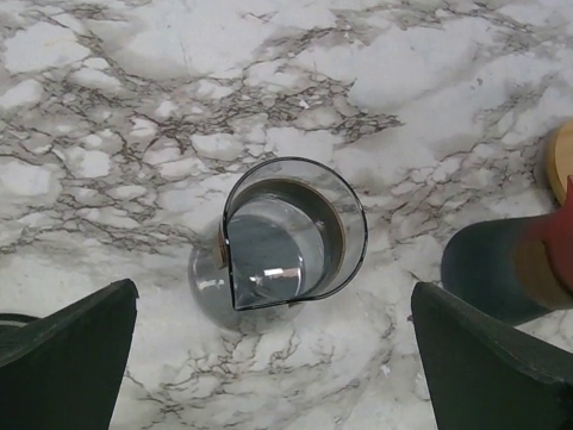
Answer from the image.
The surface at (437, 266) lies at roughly 38 centimeters from the camera.
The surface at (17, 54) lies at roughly 35 centimeters from the camera.
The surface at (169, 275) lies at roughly 33 centimeters from the camera.
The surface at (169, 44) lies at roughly 38 centimeters from the camera.
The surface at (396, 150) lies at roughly 41 centimeters from the camera.
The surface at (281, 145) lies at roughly 38 centimeters from the camera.
